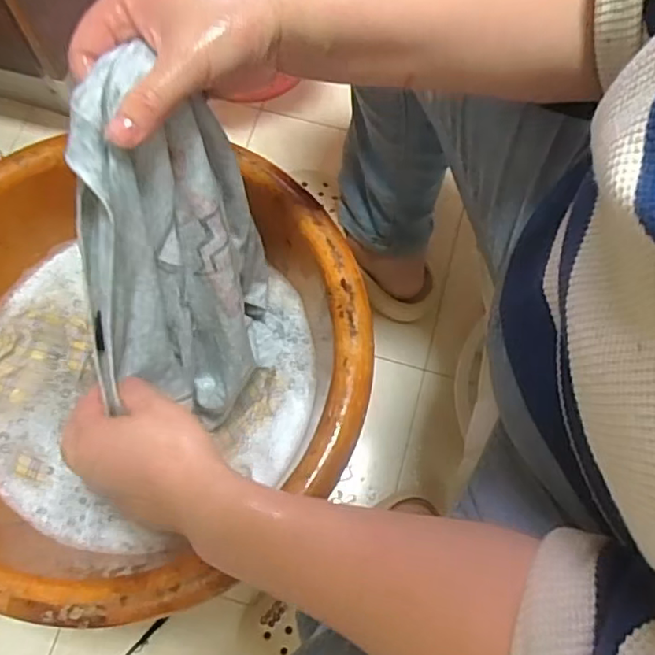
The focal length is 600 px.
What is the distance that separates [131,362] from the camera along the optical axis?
0.39m

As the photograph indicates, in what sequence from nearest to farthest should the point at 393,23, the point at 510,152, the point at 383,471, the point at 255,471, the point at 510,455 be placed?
the point at 393,23
the point at 510,455
the point at 510,152
the point at 255,471
the point at 383,471

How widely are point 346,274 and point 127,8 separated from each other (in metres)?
0.24

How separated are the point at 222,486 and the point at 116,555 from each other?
247 millimetres

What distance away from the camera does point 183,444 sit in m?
0.33

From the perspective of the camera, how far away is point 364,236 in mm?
646

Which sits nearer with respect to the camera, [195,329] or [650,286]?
[650,286]

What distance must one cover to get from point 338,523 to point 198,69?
0.23 m

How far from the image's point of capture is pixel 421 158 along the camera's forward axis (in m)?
0.56

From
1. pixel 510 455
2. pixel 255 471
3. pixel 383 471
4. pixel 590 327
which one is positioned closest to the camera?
pixel 590 327

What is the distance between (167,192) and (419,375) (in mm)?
431

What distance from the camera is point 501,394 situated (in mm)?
352

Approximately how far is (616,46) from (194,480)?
308mm

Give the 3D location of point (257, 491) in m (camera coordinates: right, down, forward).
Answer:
(-0.037, 0.086, 0.312)

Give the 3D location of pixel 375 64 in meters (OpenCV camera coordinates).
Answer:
(0.027, -0.147, 0.338)

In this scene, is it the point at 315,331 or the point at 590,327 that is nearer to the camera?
the point at 590,327

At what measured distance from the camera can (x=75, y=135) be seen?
29.5 centimetres

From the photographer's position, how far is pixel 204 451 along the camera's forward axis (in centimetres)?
32.7

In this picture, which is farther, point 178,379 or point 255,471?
point 255,471

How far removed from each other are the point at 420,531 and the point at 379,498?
37.2cm

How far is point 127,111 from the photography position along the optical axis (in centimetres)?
29.3

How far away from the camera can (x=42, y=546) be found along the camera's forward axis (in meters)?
0.47

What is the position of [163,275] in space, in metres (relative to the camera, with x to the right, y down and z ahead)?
(-0.106, -0.034, 0.385)
